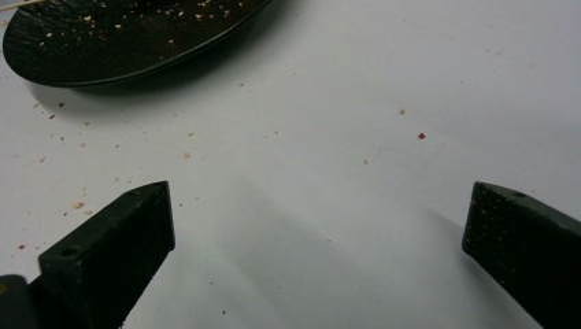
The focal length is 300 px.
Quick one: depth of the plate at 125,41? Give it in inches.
approximately 7.5 in
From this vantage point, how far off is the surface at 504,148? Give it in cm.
approximately 11.8 cm
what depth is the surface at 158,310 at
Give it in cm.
approximately 10.8 cm
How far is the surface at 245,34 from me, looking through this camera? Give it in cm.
approximately 18.9 cm
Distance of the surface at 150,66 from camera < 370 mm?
yes
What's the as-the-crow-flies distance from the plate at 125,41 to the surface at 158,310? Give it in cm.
approximately 16.5 cm
